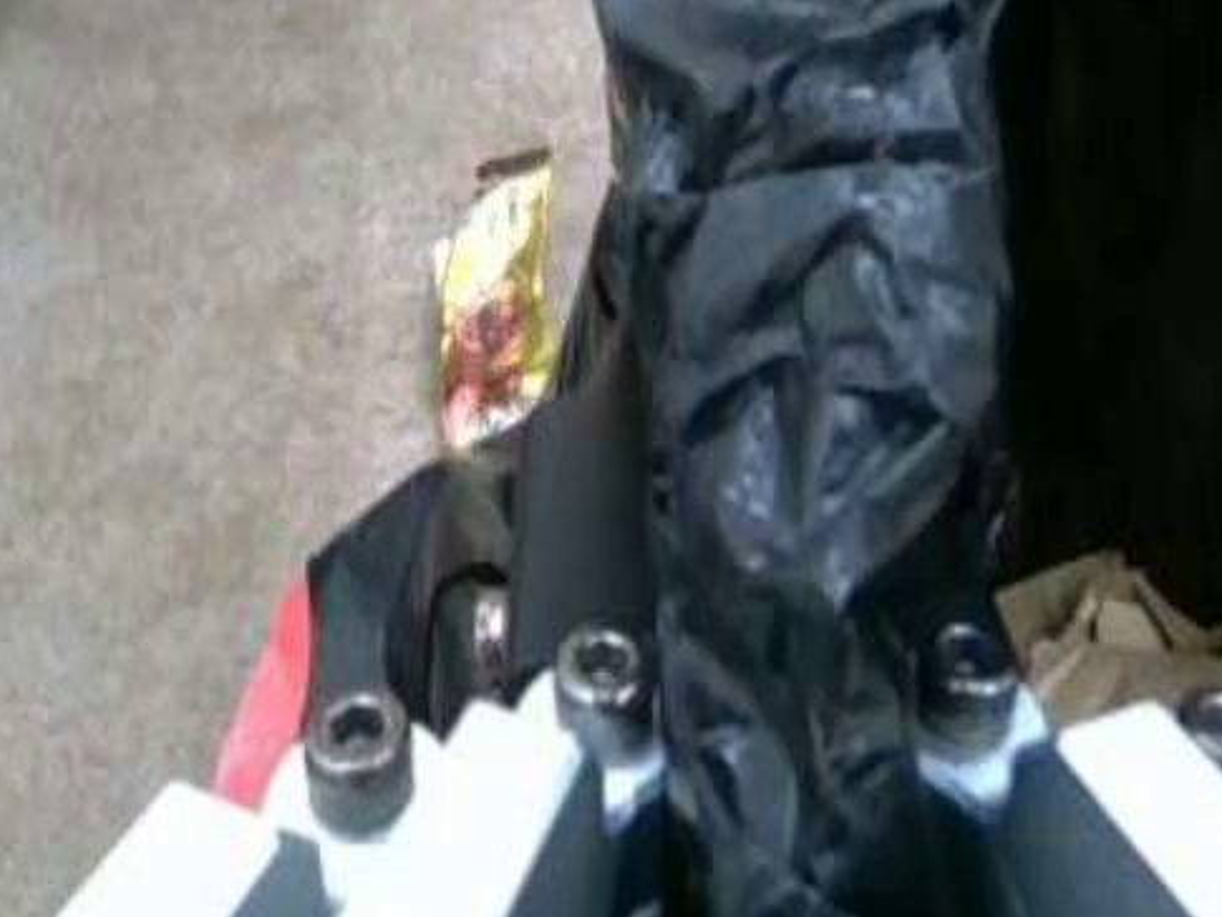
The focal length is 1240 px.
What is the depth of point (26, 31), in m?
0.852
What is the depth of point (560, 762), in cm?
8.8
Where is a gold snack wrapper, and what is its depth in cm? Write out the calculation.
Location: (487, 270)
Opposite edges: (440, 300), (546, 297)
Size in pixels = sqrt((546 - 440)**2 + (300 - 297)**2) = 106 px
Real size ~ 6.0 cm
Distance = focal length * real size / size in pixels = 1240 * 6.0 / 106 = 70.2 cm
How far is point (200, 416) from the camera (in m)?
0.662
